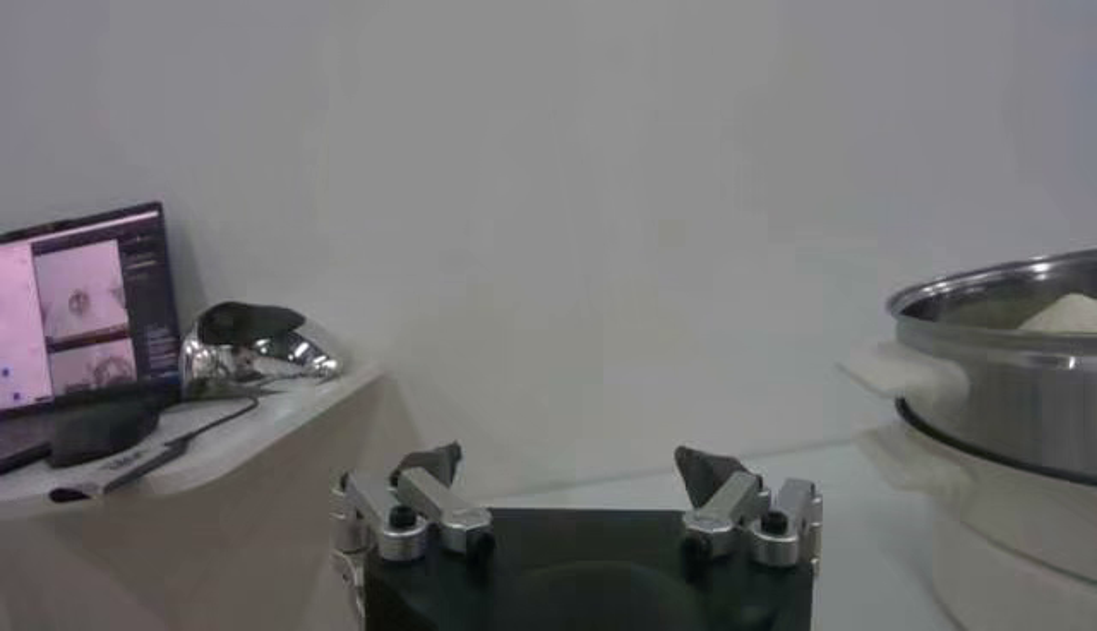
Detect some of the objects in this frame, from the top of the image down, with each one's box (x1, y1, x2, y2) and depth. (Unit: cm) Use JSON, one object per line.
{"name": "black laptop", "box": [0, 202, 178, 473], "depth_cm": 75.8}
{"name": "white electric steamer pot", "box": [842, 250, 1097, 631], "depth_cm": 30.5}
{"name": "shiny silver helmet", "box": [180, 302, 345, 398], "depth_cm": 68.6}
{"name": "black computer mouse", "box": [48, 396, 166, 468], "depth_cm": 51.1}

